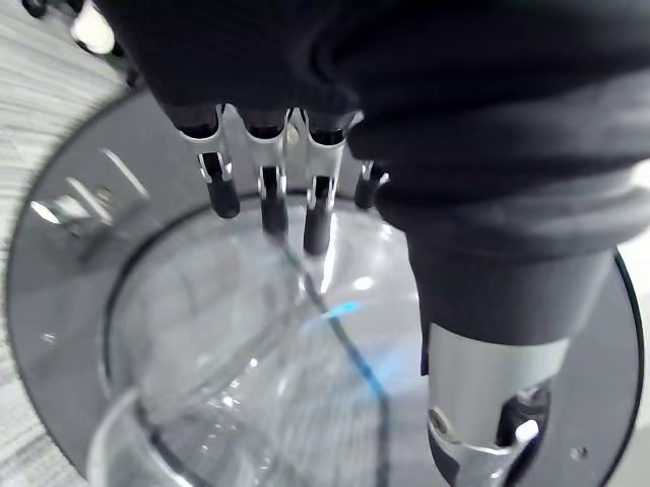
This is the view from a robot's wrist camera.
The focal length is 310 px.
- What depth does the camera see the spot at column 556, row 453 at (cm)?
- 22.1 cm
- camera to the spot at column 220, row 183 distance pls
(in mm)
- 156 mm
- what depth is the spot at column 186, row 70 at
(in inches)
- 2.7 in
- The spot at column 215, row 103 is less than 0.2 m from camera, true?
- yep
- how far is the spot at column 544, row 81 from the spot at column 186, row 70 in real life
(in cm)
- 7.0 cm
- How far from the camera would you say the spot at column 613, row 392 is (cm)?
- 21.3 cm
